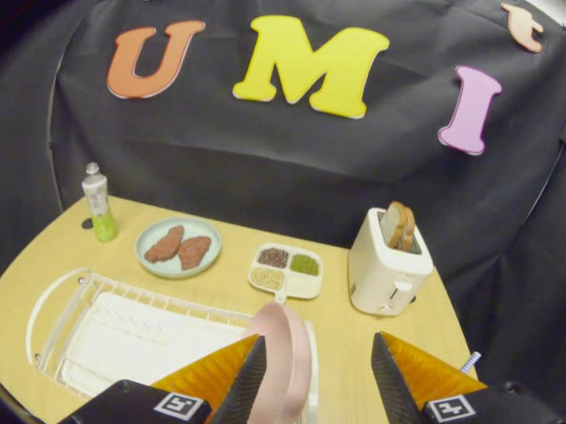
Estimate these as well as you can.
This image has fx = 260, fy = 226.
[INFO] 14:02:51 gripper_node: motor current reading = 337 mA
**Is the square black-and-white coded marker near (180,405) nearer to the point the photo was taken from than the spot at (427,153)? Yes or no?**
yes

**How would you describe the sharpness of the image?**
Slightly soft and grainy.

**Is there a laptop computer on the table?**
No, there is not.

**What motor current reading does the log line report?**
The log line reports a motor current reading of 337 mA.

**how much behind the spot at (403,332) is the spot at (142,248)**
roughly 11.3 centimeters

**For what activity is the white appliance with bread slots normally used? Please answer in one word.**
Toasting

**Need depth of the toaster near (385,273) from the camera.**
roughly 42.6 centimeters

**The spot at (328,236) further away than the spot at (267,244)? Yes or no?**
yes

